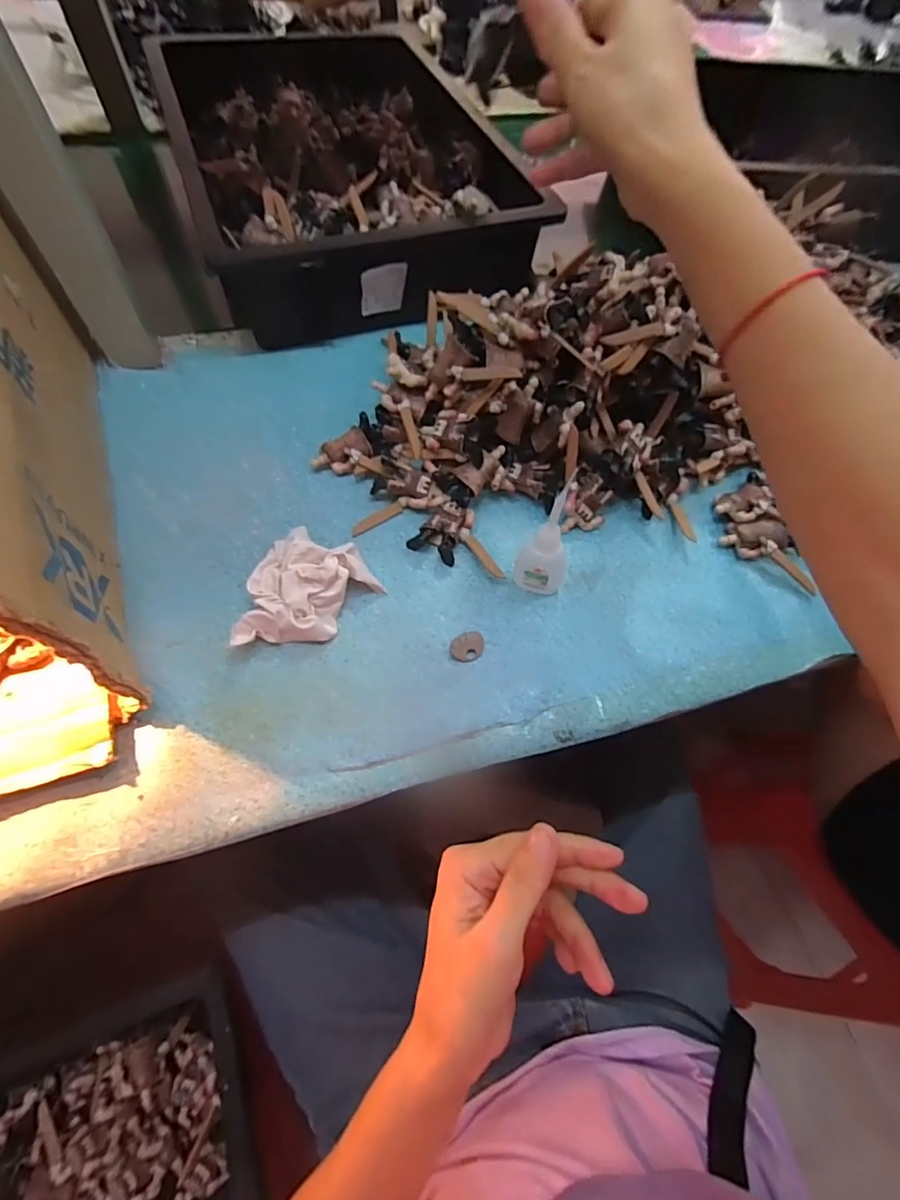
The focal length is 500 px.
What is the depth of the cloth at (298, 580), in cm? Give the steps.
Edges: (246, 588), (384, 588)
True size ≈ 9.5 cm
Size in the image = 384 - 246 = 138 px
Depth = focal length · true size / size in the image = 500 · 9.5 / 138 = 34.4 cm
